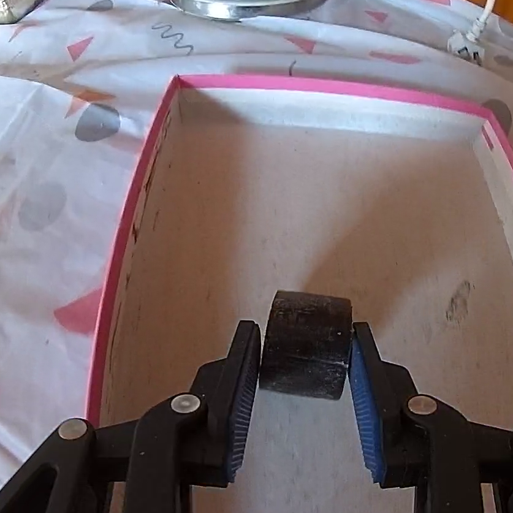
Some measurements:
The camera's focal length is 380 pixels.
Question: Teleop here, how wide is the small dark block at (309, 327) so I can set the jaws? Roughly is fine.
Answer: Best guess: 1 inch.

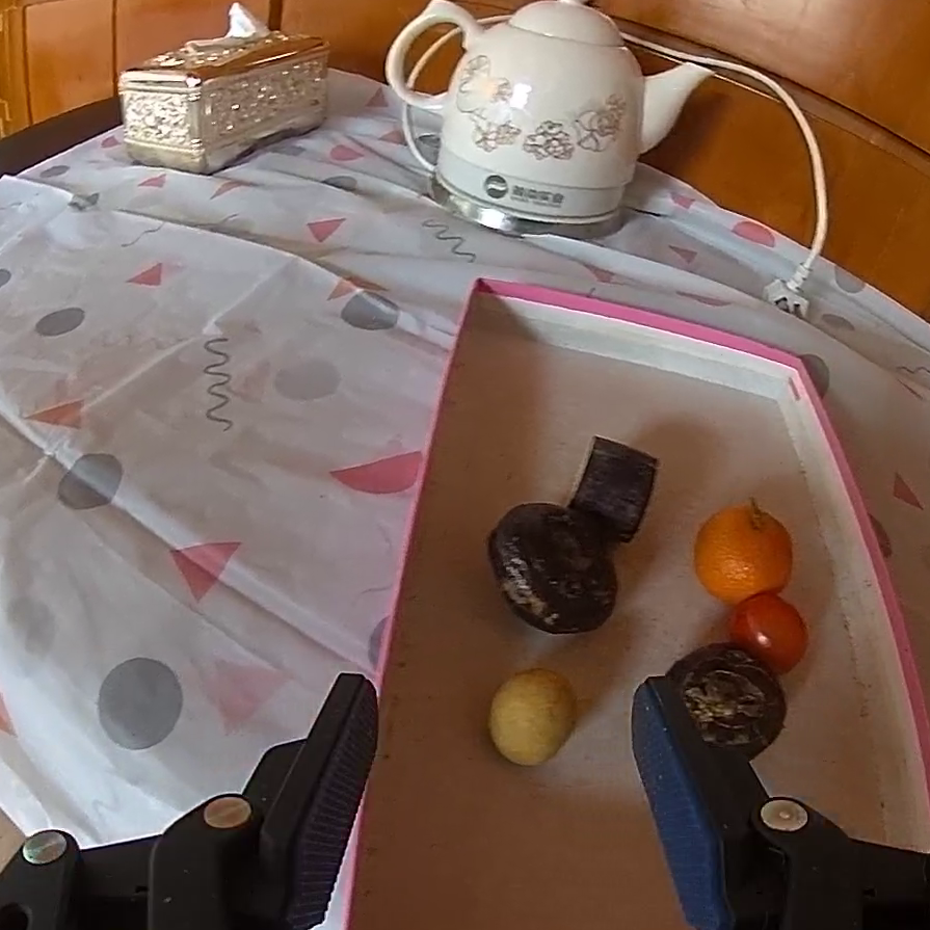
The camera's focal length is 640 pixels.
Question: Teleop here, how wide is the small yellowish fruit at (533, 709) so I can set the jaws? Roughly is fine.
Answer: Best guess: 1 inch.

